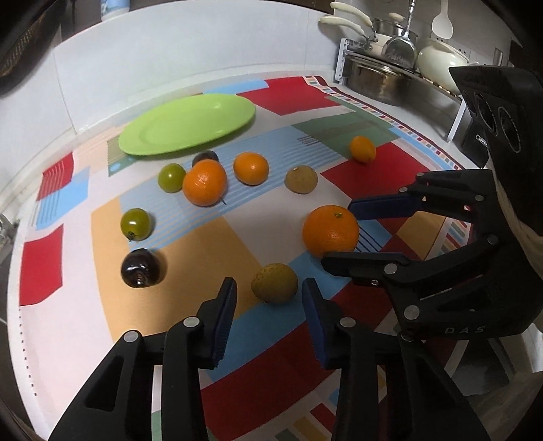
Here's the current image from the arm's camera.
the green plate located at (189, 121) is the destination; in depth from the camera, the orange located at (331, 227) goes farther
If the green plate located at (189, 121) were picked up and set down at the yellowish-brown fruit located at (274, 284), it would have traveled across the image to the right.
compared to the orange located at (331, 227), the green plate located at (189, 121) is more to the left in this shot.
